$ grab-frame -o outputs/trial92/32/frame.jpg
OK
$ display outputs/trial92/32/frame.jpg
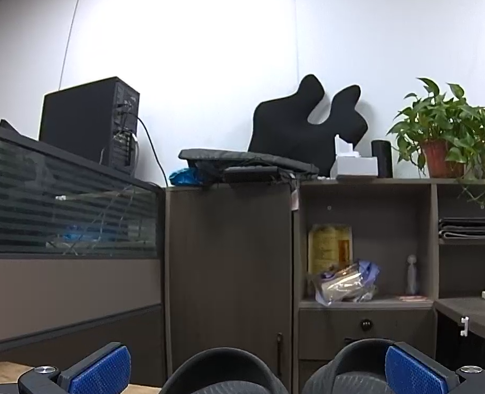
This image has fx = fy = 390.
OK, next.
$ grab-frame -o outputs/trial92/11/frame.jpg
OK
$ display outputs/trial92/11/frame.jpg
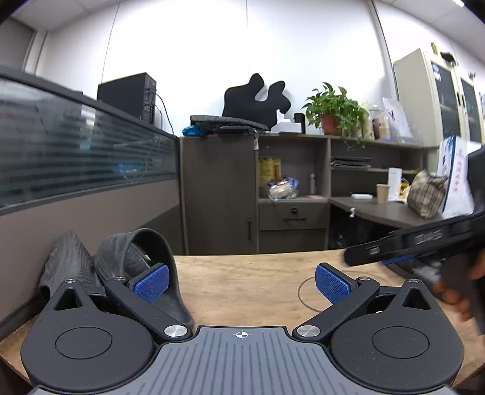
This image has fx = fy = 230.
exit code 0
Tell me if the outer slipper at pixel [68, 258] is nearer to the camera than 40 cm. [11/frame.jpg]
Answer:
Yes
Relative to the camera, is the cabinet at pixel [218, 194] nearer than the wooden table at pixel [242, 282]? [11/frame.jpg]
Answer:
No
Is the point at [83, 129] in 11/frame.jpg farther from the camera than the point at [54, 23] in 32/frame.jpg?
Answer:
No
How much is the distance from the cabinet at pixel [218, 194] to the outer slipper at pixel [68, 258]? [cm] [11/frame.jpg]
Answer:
99.3 cm
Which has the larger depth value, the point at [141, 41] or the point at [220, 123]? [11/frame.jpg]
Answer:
The point at [141, 41]
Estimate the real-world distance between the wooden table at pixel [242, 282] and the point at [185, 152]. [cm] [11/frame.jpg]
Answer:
94.4 cm
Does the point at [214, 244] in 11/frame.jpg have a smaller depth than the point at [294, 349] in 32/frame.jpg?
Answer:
No
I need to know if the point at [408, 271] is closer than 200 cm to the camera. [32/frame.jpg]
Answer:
Yes
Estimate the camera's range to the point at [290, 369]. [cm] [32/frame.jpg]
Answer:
104.7 cm
